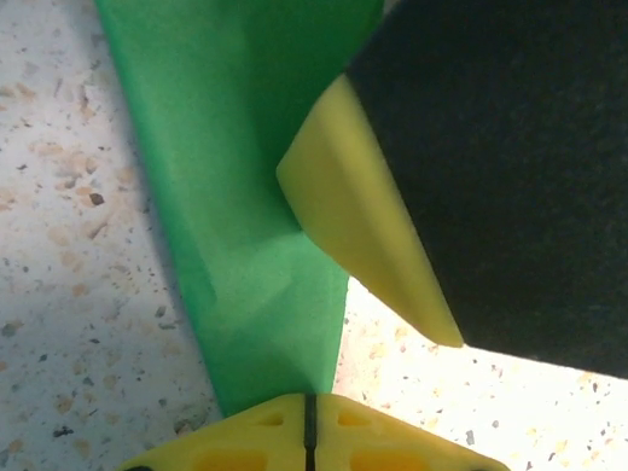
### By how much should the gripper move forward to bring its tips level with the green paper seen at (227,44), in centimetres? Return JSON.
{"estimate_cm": 1.9}

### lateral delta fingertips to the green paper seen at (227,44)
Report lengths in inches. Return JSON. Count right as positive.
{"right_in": -0.6}

